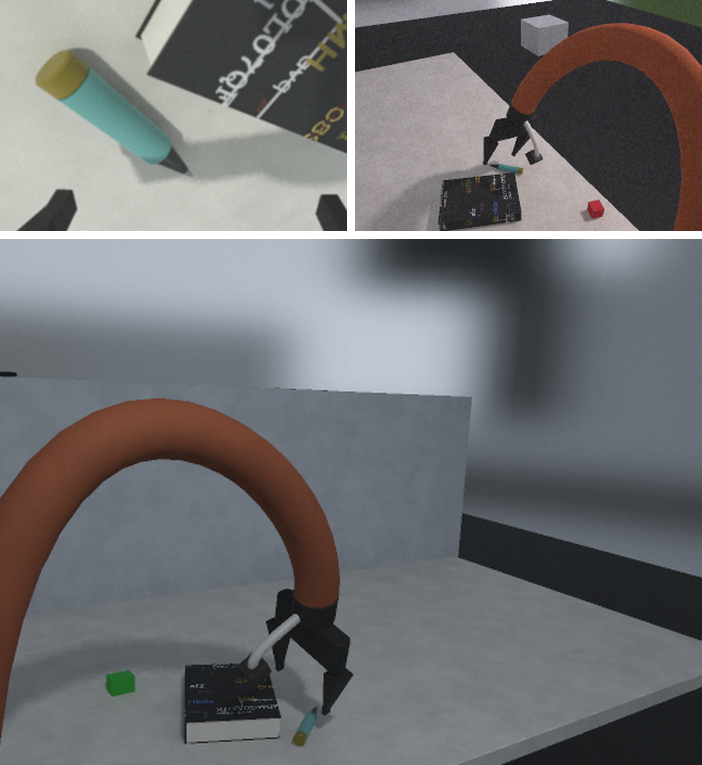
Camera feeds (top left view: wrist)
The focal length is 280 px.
Question: Does reaching the book at (x=303, y=27) mean moving the hand left or right?
[A] right [B] left
Answer: A

Question: How far ahead along the tool axis is the marker at (x=107, y=110) from the TCP?
Answer: 20 millimeters

Question: How far forward of the tool tip is the book at (x=303, y=27), along the tool axis?
[A] 23 millimeters [B] 48 millimeters [C] 11 millimeters
Answer: A

Question: Please say if the marker at (x=107, y=110) is on the left or right of the tool.
[A] right [B] left
Answer: B

